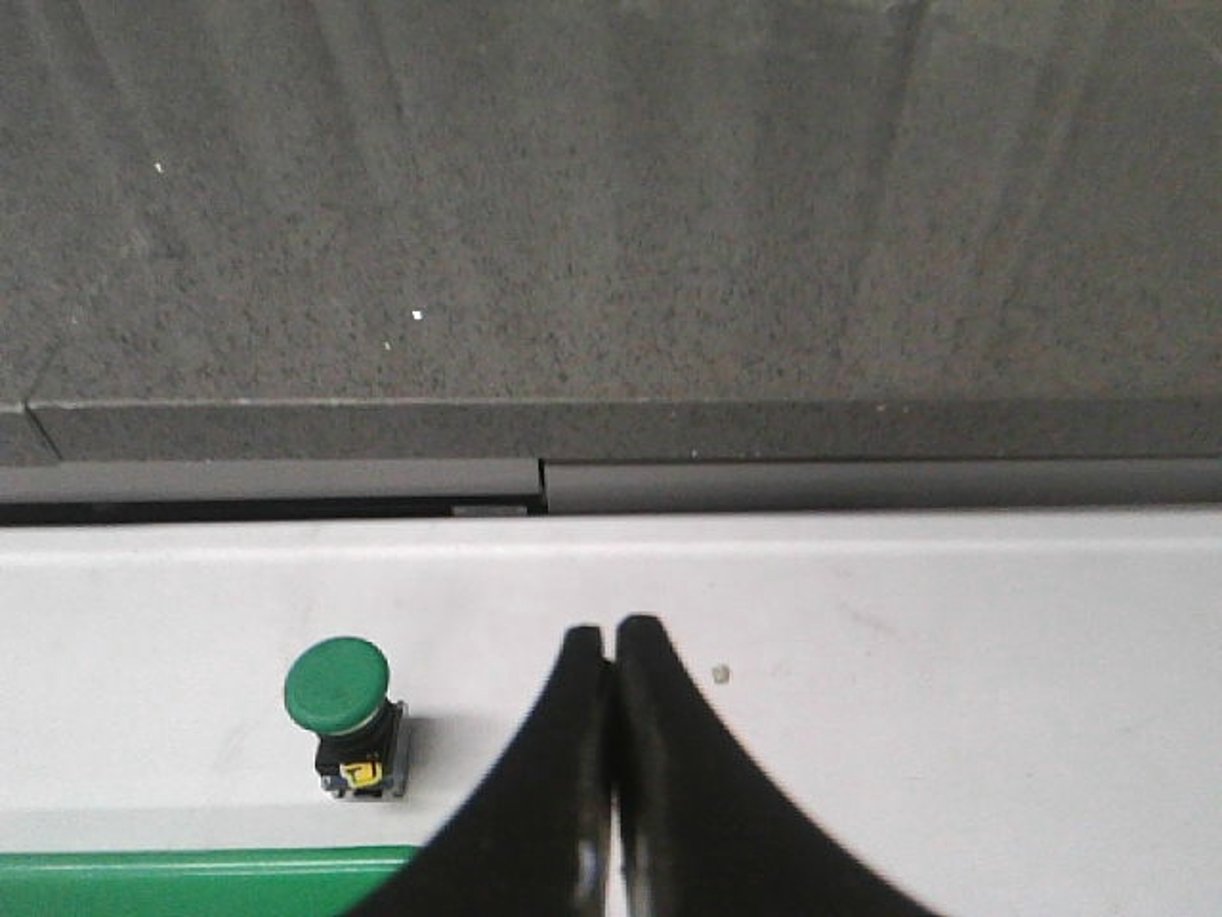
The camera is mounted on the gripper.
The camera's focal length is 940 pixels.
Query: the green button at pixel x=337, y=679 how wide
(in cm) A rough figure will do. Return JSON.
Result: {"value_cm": 4}
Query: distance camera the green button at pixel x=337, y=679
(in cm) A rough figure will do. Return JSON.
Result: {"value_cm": 35}
